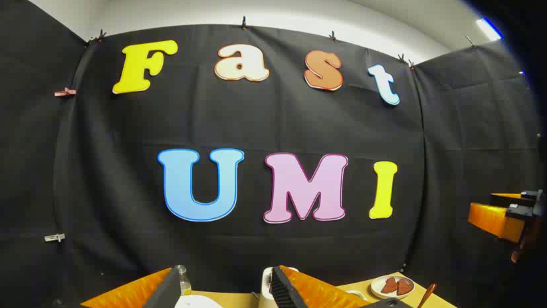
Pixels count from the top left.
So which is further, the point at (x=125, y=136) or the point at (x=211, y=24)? the point at (x=211, y=24)
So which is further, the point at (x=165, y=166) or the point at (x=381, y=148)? the point at (x=381, y=148)
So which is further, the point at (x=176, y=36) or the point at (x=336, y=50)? the point at (x=336, y=50)
